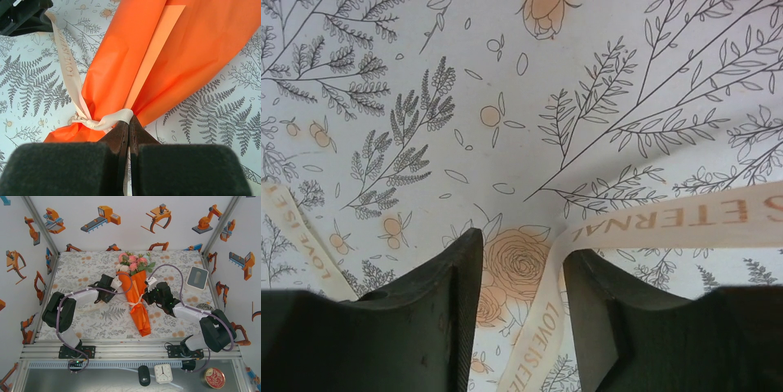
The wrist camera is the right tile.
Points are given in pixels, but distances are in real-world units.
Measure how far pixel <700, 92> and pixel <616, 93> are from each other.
Roughly 3.0 cm
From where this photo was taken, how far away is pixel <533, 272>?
Roughly 16.6 cm
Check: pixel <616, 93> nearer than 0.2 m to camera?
Yes
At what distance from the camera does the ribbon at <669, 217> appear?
Roughly 12.5 cm
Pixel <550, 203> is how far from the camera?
Roughly 14.8 cm
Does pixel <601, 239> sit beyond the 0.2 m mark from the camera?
No
